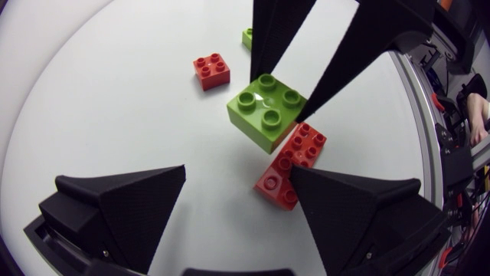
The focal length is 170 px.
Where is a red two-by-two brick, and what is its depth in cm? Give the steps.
Pixel: (210, 65)
Opposite edges: (196, 76), (227, 65)
Apparent size = √((227 − 196)² + (76 − 65)²) = 33 px
Real size ≈ 3.2 cm
Depth = focal length × real size ÷ apparent size = 170 × 3.2 ÷ 33 = 16.5 cm
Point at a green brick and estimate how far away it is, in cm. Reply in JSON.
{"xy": [264, 108], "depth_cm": 8.5}
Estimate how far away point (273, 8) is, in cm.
6.8
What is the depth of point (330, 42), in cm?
23.9
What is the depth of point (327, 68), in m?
0.07
